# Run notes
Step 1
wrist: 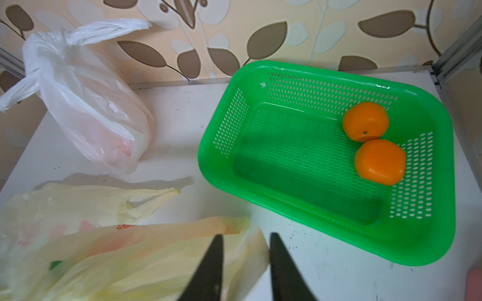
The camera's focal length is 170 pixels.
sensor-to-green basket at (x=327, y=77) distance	0.326 meters
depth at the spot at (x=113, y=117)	0.352 meters
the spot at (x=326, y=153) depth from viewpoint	0.362 meters
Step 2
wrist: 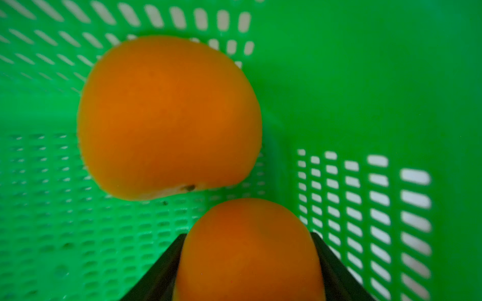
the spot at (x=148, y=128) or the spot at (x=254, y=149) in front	the spot at (x=148, y=128)
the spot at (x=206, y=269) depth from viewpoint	0.064 meters
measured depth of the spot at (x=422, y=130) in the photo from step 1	0.282 meters
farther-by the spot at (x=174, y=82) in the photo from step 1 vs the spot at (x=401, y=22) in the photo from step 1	0.196 meters
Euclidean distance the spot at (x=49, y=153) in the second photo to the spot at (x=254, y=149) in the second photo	0.133 meters
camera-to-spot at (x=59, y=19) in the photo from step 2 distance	0.061 meters
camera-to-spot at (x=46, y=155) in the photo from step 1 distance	0.510 meters
